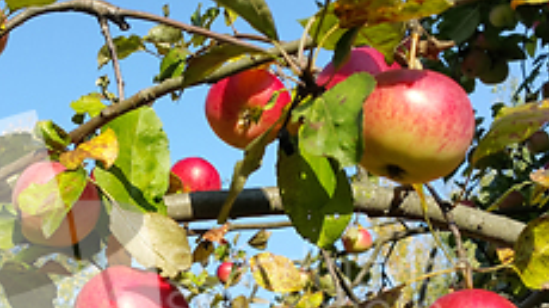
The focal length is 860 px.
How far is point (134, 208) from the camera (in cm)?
46.2
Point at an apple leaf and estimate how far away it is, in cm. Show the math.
Position in the image: (385, 3)
Edge pixels: (332, 8), (449, 3)
Size in the image = sqrt((449 - 332)^2 + (8 - 3)^2) = 117 px
Real size: about 5.3 cm
Distance = focal length * real size / size in the image = 860 * 5.3 / 117 = 39.0 cm
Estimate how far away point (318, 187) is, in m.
0.432
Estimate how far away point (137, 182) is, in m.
0.468
